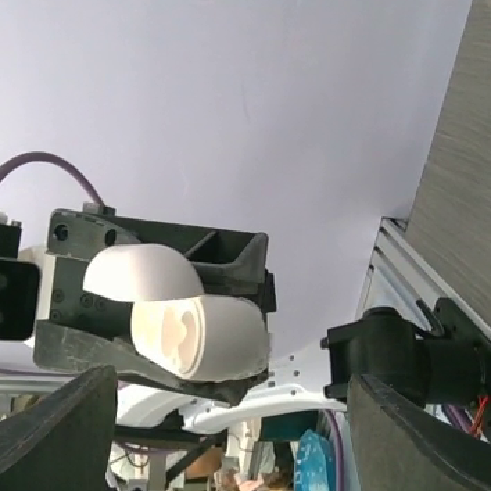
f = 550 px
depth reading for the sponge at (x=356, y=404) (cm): no sponge in this image
